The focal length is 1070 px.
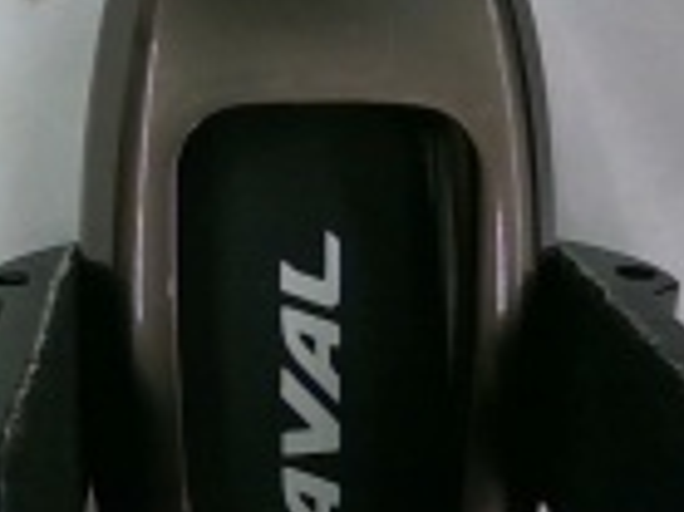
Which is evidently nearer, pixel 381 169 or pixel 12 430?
pixel 12 430

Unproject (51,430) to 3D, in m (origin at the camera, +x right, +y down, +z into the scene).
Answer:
(-0.021, 0.012, 0.073)

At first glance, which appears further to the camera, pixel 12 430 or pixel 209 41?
pixel 209 41

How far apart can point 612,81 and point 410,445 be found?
4.5 centimetres

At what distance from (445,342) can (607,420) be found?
1.4cm

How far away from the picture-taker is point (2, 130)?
103 mm

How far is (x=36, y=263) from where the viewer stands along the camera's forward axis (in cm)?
8.2

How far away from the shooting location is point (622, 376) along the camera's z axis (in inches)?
3.01

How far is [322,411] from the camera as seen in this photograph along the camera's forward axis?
96 mm

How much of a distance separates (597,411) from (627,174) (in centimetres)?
4.1

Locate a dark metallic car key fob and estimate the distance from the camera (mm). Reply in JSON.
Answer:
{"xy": [317, 416], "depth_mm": 96}

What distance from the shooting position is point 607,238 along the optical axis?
11.4 centimetres

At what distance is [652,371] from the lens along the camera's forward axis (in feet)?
0.24

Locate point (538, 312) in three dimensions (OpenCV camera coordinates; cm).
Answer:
(1.5, 0.4, 8.6)

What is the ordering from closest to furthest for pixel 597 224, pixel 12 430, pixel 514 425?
pixel 12 430 < pixel 514 425 < pixel 597 224

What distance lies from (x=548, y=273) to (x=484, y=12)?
0.02m

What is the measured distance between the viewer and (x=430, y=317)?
89 mm

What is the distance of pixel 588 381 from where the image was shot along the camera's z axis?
0.267 ft
